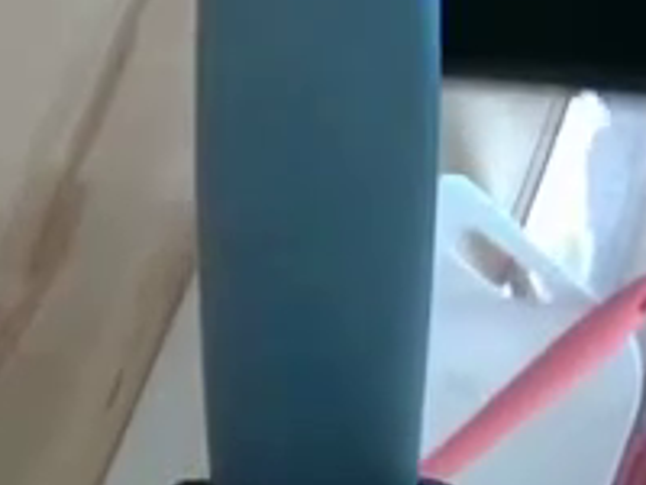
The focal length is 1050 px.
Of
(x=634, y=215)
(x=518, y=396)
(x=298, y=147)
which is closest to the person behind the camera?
(x=298, y=147)

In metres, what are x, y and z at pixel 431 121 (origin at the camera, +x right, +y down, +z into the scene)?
(0.009, -0.011, 0.097)

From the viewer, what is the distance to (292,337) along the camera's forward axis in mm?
96

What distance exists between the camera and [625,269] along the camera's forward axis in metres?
0.498

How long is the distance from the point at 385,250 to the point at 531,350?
0.875ft

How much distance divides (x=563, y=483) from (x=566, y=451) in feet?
0.036

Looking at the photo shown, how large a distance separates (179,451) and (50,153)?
99mm

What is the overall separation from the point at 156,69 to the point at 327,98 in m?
0.231

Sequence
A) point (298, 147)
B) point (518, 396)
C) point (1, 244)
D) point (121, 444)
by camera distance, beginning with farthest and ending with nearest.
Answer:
point (518, 396) > point (121, 444) > point (1, 244) > point (298, 147)

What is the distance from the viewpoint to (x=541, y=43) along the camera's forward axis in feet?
0.436

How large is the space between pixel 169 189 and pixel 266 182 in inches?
9.09

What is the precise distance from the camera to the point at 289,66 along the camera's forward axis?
9.2cm

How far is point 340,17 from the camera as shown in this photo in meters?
0.092

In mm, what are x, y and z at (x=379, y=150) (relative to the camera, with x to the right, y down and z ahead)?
(5, -8, 94)

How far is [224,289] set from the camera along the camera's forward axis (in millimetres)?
96

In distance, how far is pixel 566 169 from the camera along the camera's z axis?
1.519 ft

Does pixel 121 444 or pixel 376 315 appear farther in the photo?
pixel 121 444

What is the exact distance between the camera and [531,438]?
366 mm

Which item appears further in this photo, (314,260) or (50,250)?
(50,250)

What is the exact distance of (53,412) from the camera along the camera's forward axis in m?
0.294

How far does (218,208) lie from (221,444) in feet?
0.074

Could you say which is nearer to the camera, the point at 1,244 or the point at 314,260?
the point at 314,260

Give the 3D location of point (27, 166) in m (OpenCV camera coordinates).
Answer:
(-0.081, -0.021, 0.287)
